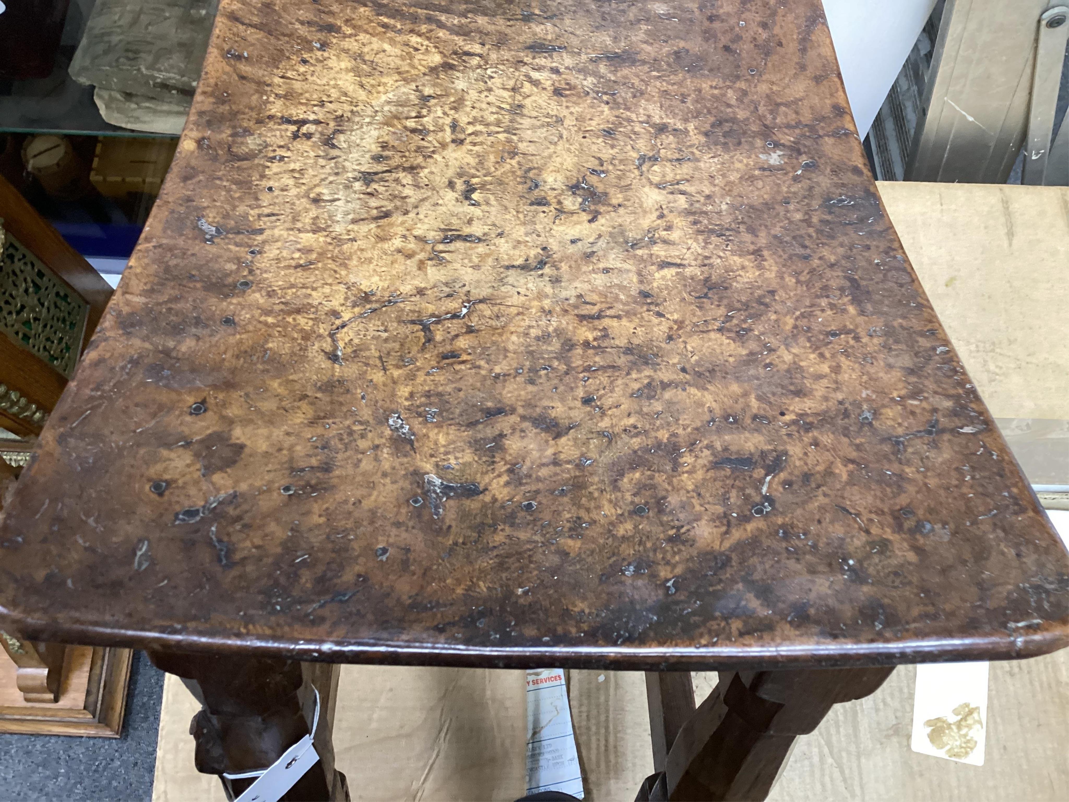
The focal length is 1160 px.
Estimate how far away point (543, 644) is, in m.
0.331
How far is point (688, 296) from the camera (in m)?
0.399
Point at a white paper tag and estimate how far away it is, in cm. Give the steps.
Location: (950, 711)
Edges: (950, 759), (951, 663)
Apparent span = √((951 - 950)² + (759 - 663)²) = 96 px
Actual span ≈ 4.8 cm
Distance = focal length × actual span / apparent span = 1160 × 4.8 / 96 = 58.0 cm
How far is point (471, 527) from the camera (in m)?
0.350
